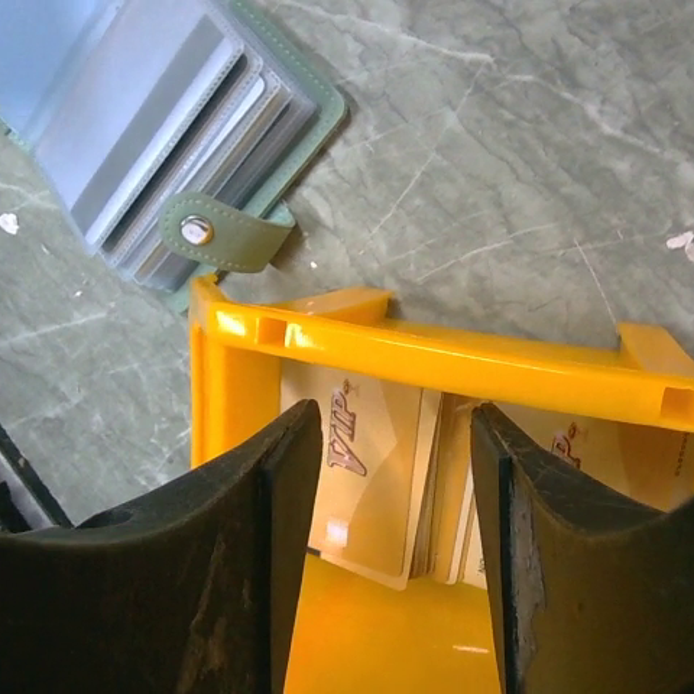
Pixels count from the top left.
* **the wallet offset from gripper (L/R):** 77 millimetres left
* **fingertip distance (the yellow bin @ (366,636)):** 85 millimetres
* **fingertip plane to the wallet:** 89 millimetres
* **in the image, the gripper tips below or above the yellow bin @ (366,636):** above
